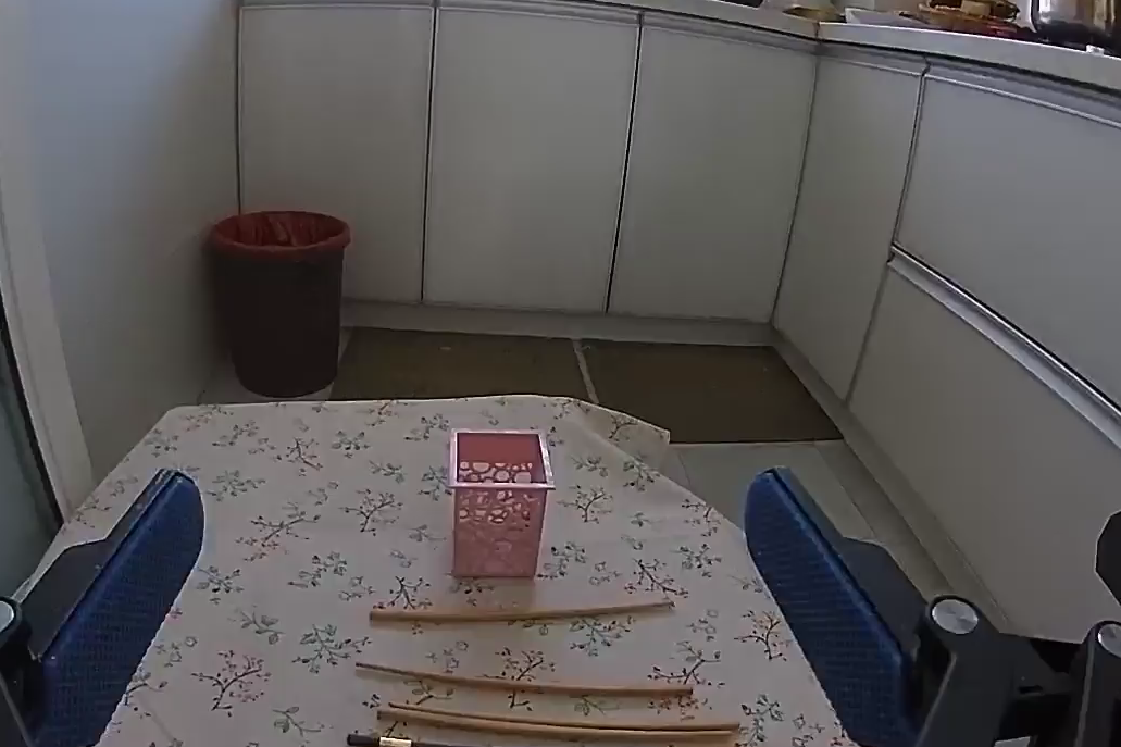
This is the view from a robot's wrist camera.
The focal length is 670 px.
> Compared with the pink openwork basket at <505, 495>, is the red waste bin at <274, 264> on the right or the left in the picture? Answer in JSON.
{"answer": "left"}
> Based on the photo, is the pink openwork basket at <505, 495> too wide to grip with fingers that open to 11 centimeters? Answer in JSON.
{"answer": false}
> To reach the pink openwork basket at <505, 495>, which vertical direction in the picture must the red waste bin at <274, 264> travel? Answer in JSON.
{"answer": "down"}
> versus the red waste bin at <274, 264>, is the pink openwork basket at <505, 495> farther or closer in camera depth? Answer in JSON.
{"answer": "closer"}
